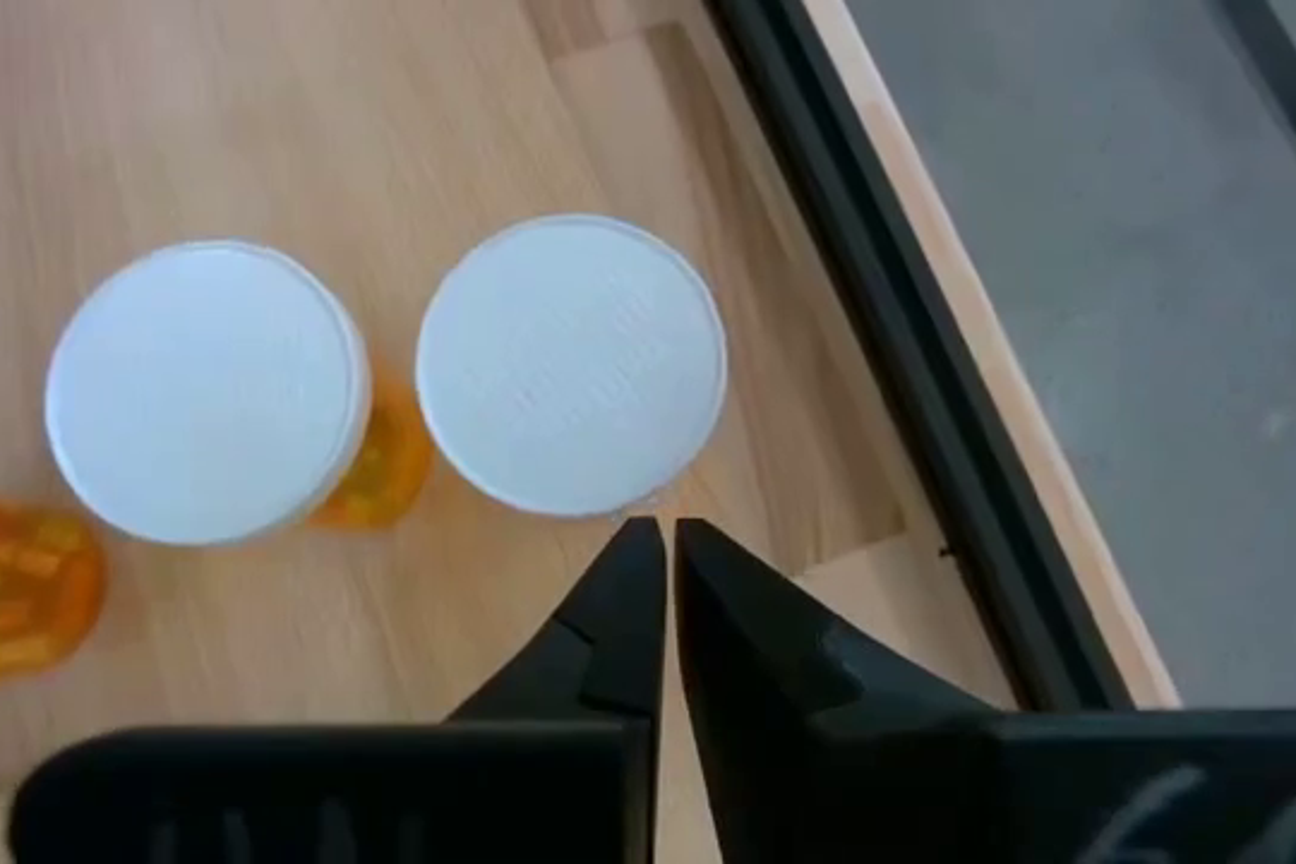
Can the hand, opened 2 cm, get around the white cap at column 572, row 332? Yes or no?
no
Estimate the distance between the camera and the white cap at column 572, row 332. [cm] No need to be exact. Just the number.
11
